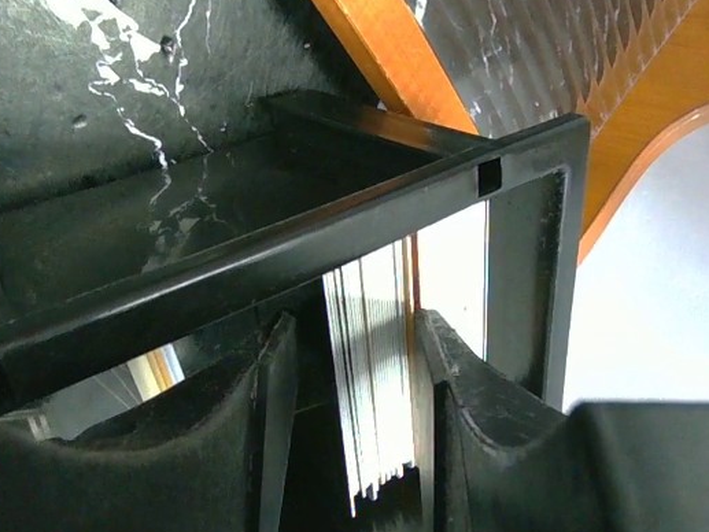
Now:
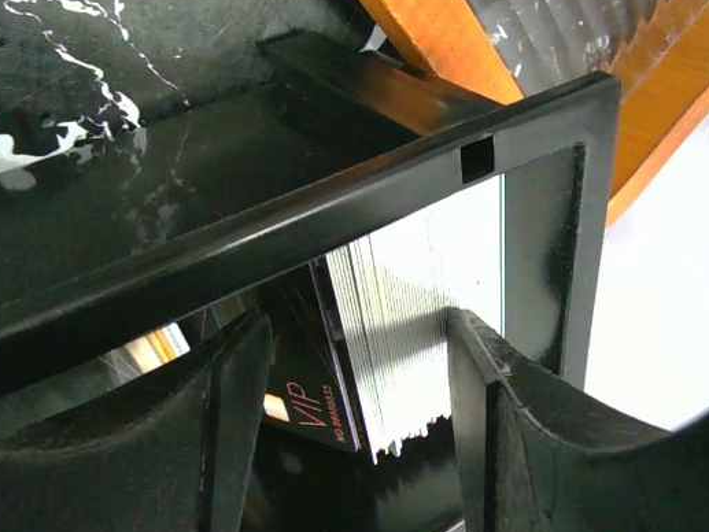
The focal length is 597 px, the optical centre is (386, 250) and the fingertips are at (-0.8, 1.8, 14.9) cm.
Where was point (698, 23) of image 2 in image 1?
[624, 104]
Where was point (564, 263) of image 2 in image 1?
[546, 281]
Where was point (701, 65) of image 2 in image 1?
[631, 136]
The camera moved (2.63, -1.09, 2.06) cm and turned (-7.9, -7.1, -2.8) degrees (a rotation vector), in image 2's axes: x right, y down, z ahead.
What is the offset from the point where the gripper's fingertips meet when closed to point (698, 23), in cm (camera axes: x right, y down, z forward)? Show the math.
In image 1: (624, 104)
Lens distortion: small
Corrected for the turn = (624, 104) rotated by (7.9, 7.1, 2.8) degrees = (738, 16)
Disparity in x = 738 - 698 = 40 px
Pixels from centre = 738 - 386 = 352 px
Depth = (focal length * move right - pixels from centre * move ahead) / disparity = (597 * 2.63 - 352 * 2.06) / 40 = (1570.11 - 725.12) / 40 = 844.99 / 40 = 21.1 cm
Right of the camera: about 11.2 cm
Down from the camera: about -8.1 cm
From the fingertips = (right, down, depth) - fingertips = (11.2, -8.1, 21.1) - (-0.8, 1.8, 14.9) = (12.0, -9.9, 6.2) cm
If I closed now, would that point be between the fingertips? no
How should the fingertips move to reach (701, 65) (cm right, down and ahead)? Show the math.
In image 1: (631, 136)
Lens distortion: small
Corrected for the turn = (631, 136) rotated by (7.9, 7.1, 2.8) degrees = (742, 53)
Disparity in x = 742 - 701 = 41 px
Pixels from centre = 742 - 386 = 356 px
Depth = (focal length * move right - pixels from centre * move ahead) / disparity = (597 * 2.63 - 356 * 2.06) / 41 = (1570.11 - 733.36) / 41 = 836.75 / 41 = 20.4 cm
Right of the camera: about 10.9 cm
Down from the camera: about -6.4 cm
From the fingertips = (right, down, depth) - fingertips = (10.9, -6.4, 20.4) - (-0.8, 1.8, 14.9) = (11.7, -8.2, 5.5) cm
If I closed now, would that point be between the fingertips? no
